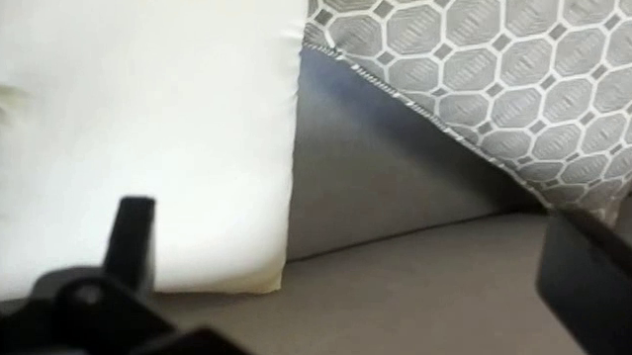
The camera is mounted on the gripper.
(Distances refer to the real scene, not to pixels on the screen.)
The distance of point (377, 174) from point (346, 271) is about 12.1 centimetres.
From the viewpoint of this photo, point (500, 60) is 60.7 centimetres away.
From the look of it, point (319, 16) is 58.1 centimetres from the camera.
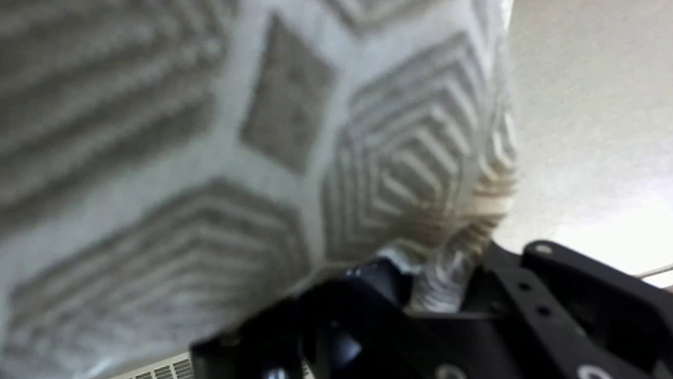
The distance of point (520, 201) from point (591, 99) is about 14.5 centimetres.
From the viewpoint of this photo, point (512, 37) is 51.9 centimetres away.
From the look of it, point (635, 17) is 48.4 centimetres from the camera.
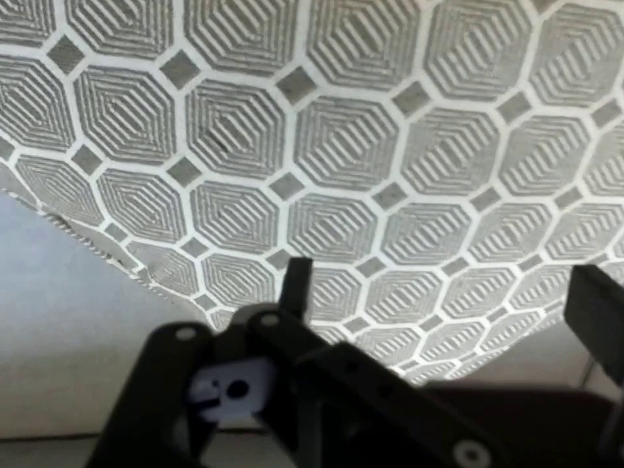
The distance of point (270, 69) from point (285, 312) is about 12.5 centimetres.
From the viewpoint of this photo, point (272, 88) is 21.0 centimetres away.
From the look of it, point (162, 256) is 26.4 centimetres from the camera.
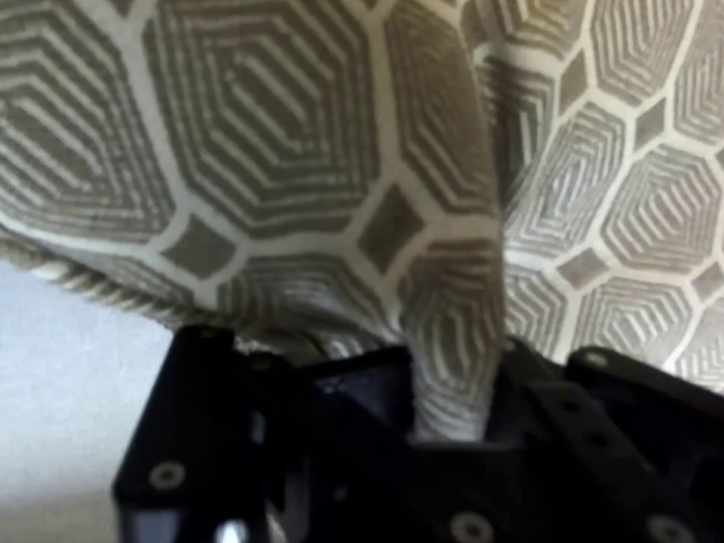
The distance of point (608, 456) from point (342, 492) is about 4.1 centimetres.
From the viewpoint of this photo, point (342, 492) is 8.2 centimetres away.
From the look of it, point (521, 401) is 10.7 centimetres from the camera.
